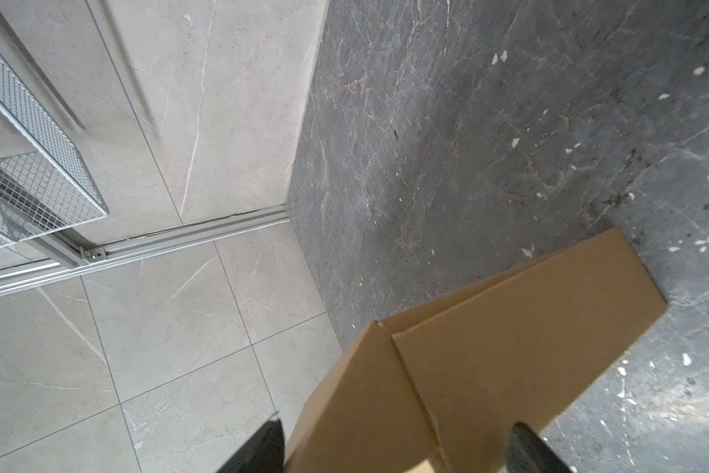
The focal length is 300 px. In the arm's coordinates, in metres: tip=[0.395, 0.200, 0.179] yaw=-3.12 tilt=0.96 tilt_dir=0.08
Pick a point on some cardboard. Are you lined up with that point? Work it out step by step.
Cardboard: at (510, 359)
Where the gripper would land if lowered straight down: (629, 272)
Gap right in the picture ≈ 0.004 m
Gap up in the picture ≈ 0.008 m (measured parallel to the ground, though from here the point appears below the landing spot)
Picture right, in the arm's axes = (cos(yaw), sin(yaw)) = (cos(-3.12), sin(-3.12)) = (-1.000, -0.022)
Picture up, in the arm's axes = (-sin(yaw), cos(yaw)) = (0.022, -1.000)
Move = gap right × picture right + gap up × picture up = 0.004 × (-1.000, -0.022) + 0.008 × (0.022, -1.000) = (-0.004, -0.008) m
Goal = tip + move = (0.395, 0.200) + (-0.004, -0.008) = (0.391, 0.192) m
Distance to move = √((-0.004)² + (-0.008)²) = 0.009 m
Lined up (within 0.02 m)? 0.009 < 0.02, so yes
